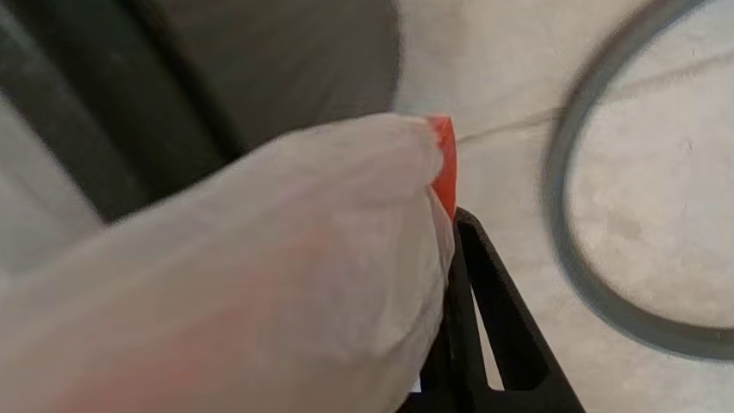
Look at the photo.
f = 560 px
> Check which of point (606,119) and point (565,321) is farther from the camera. Tell me briefly.
Point (565,321), by depth.
> How far is point (608,233) from me, looking through this camera? Tell me briefly.
0.339 m, roughly.
> How far away from the viewer does point (618,270) sit? Answer in a sentence.
It's 0.349 m away.
> Tell me how far into the scene point (702,264) sits, measured from the camera. Answer in a sentence.
The camera is 0.336 m from point (702,264).
> closer to camera: point (621,412) or point (703,174)? Answer in a sentence.
It looks like point (703,174) is nearer.
